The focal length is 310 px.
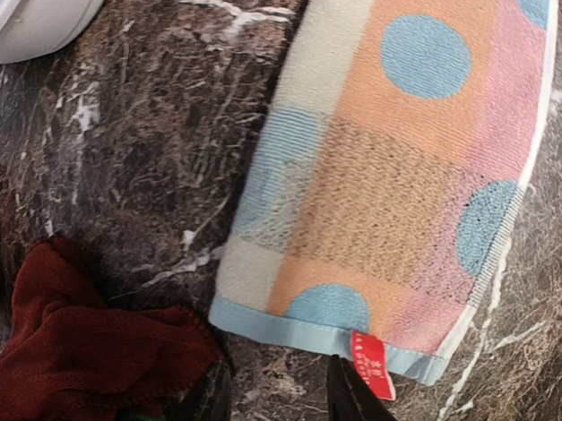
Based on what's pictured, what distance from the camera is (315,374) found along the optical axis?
148mm

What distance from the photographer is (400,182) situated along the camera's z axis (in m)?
0.12

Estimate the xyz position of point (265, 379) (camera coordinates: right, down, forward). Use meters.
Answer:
(-0.008, 0.094, 0.154)

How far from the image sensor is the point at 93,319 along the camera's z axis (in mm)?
146

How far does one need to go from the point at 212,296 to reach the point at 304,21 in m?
0.14

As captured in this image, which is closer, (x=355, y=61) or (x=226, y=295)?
(x=355, y=61)

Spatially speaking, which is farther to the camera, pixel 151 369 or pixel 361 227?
pixel 151 369

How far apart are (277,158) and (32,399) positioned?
19.1 centimetres

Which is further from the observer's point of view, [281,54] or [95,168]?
[95,168]

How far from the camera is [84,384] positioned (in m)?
0.13

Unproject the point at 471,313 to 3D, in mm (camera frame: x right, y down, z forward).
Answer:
(90, 48, 121)

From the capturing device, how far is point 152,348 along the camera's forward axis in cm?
15.1

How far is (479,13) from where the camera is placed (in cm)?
10.8

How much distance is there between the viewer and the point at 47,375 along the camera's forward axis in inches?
4.79

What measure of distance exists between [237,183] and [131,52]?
111 mm

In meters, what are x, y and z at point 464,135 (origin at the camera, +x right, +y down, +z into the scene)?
(0.081, -0.033, 0.117)

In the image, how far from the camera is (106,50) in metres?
0.16

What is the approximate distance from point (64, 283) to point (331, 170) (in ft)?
0.56

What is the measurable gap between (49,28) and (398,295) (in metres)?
0.25

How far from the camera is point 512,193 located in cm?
11.3

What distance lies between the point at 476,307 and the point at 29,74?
35.1 centimetres
